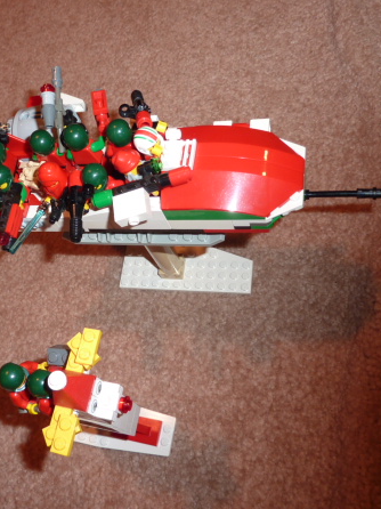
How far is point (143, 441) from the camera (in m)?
0.342
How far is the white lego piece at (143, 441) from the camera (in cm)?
34.5
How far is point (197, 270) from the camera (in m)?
0.384
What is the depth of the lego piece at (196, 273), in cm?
38.6
